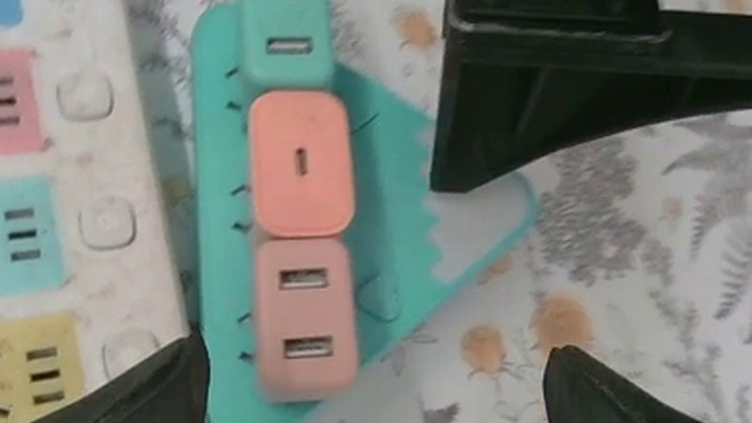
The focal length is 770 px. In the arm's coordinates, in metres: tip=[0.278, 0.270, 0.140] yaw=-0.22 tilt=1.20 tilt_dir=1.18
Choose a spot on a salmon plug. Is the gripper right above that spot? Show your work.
Salmon plug: at (299, 166)
Where the gripper would land: (284, 397)
Gap right in the picture ≈ -0.003 m
Gap up in the picture ≈ 0.062 m
Picture right, in the arm's axes = (cos(yaw), sin(yaw)) = (cos(-0.22), sin(-0.22)) = (0.976, -0.218)
Picture up, in the arm's axes = (-sin(yaw), cos(yaw)) = (0.218, 0.976)
Move = gap right × picture right + gap up × picture up = -0.003 × (0.976, -0.218) + 0.062 × (0.218, 0.976) = (0.011, 0.061) m
Goal = tip + move = (0.278, 0.270) + (0.011, 0.061) = (0.289, 0.331) m
Distance to move = √(0.011² + 0.061²) = 0.062 m
Lined up (within 0.02 m)? 0.062 ≥ 0.02, so no
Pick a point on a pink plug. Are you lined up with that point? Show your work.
Pink plug: at (299, 312)
Where the gripper would land: (284, 397)
Gap right in the picture ≈ 0.000 m
Gap up in the picture ≈ 0.022 m
Picture right, in the arm's axes = (cos(yaw), sin(yaw)) = (cos(-0.22), sin(-0.22)) = (0.976, -0.218)
Picture up, in the arm's axes = (-sin(yaw), cos(yaw)) = (0.218, 0.976)
Move = gap right × picture right + gap up × picture up = 0.000 × (0.976, -0.218) + 0.022 × (0.218, 0.976) = (0.005, 0.021) m
Goal = tip + move = (0.278, 0.270) + (0.005, 0.021) = (0.283, 0.291) m
Distance to move = √(0.005² + 0.021²) = 0.022 m
Lined up (within 0.02 m)? 0.022 ≥ 0.02, so no
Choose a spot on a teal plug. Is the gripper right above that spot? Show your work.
Teal plug: at (285, 2)
Where the gripper would land: (284, 397)
Gap right in the picture ≈ -0.009 m
Gap up in the picture ≈ 0.111 m
Picture right, in the arm's axes = (cos(yaw), sin(yaw)) = (cos(-0.22), sin(-0.22)) = (0.976, -0.218)
Picture up, in the arm's axes = (-sin(yaw), cos(yaw)) = (0.218, 0.976)
Move = gap right × picture right + gap up × picture up = -0.009 × (0.976, -0.218) + 0.111 × (0.218, 0.976) = (0.015, 0.110) m
Goal = tip + move = (0.278, 0.270) + (0.015, 0.110) = (0.293, 0.380) m
Distance to move = √(0.015² + 0.110²) = 0.111 m
Lined up (within 0.02 m)? 0.111 ≥ 0.02, so no
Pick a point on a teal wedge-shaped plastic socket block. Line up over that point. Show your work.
Teal wedge-shaped plastic socket block: at (468, 215)
Where the gripper would land: (284, 397)
Gap right in the picture ≈ 0.066 m
Gap up in the picture ≈ 0.067 m
Picture right, in the arm's axes = (cos(yaw), sin(yaw)) = (cos(-0.22), sin(-0.22)) = (0.976, -0.218)
Picture up, in the arm's axes = (-sin(yaw), cos(yaw)) = (0.218, 0.976)
Move = gap right × picture right + gap up × picture up = 0.066 × (0.976, -0.218) + 0.067 × (0.218, 0.976) = (0.079, 0.051) m
Goal = tip + move = (0.278, 0.270) + (0.079, 0.051) = (0.357, 0.321) m
Distance to move = √(0.079² + 0.051²) = 0.094 m
Lined up before the move (within 0.02 m)? 0.094 ≥ 0.02, so no
